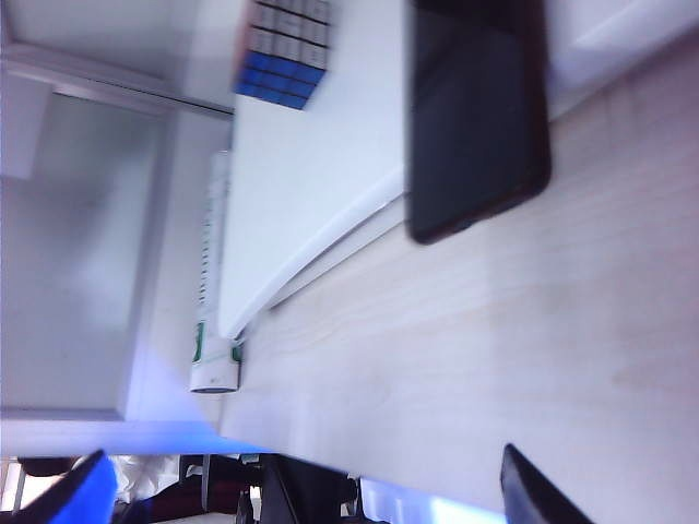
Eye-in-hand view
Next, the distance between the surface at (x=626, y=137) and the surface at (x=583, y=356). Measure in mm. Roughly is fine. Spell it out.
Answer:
eighty-four millimetres
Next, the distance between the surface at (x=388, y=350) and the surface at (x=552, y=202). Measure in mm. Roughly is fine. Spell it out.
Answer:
one hundred fifty-five millimetres
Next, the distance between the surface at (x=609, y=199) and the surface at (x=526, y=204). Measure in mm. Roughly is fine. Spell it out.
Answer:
forty-three millimetres
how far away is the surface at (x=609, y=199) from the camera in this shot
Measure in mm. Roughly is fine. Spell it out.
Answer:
one hundred eighty-eight millimetres
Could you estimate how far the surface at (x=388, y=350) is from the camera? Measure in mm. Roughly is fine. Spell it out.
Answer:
three hundred twenty-eight millimetres
